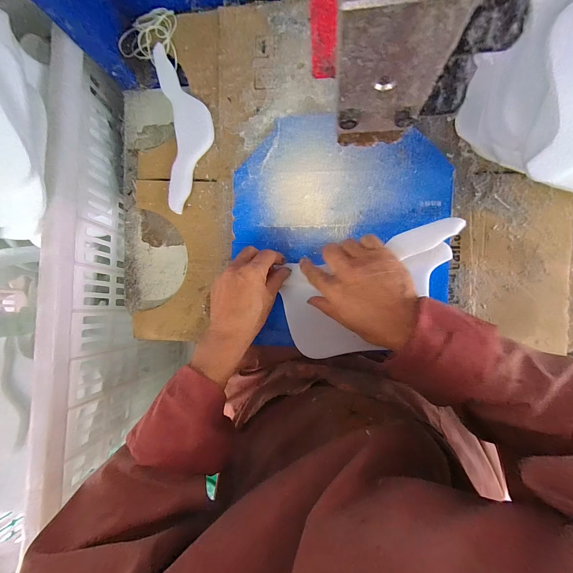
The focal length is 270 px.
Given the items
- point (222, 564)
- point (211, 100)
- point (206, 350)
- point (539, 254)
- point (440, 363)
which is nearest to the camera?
point (222, 564)

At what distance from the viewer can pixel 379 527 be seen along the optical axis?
179 millimetres

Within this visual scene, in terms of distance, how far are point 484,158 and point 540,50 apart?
0.115 metres

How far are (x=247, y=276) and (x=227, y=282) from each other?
0.026 metres

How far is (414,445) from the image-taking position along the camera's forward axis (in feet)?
1.028

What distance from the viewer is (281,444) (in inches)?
13.54

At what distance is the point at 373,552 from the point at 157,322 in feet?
1.188

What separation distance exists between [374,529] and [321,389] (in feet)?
0.739

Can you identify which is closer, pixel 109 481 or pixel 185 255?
pixel 109 481

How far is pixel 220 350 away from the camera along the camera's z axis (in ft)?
0.942

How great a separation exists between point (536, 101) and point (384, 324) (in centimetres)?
25.8

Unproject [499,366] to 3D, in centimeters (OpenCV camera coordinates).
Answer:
(17.9, 6.7, 22.7)

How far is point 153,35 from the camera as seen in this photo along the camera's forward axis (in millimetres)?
399

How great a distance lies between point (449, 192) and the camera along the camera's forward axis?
1.153 feet

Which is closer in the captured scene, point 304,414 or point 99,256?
point 304,414

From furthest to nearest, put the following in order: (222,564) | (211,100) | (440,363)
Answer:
1. (211,100)
2. (440,363)
3. (222,564)

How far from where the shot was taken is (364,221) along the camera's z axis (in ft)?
1.221

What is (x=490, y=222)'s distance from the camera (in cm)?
35.3

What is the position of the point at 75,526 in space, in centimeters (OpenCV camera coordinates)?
(-18.5, 21.0, 23.7)

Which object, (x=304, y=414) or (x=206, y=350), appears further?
(x=304, y=414)

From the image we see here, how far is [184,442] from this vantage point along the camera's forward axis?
0.261 meters

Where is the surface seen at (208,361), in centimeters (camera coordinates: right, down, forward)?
(-8.2, 7.9, 28.7)

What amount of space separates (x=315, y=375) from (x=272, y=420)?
9.5cm
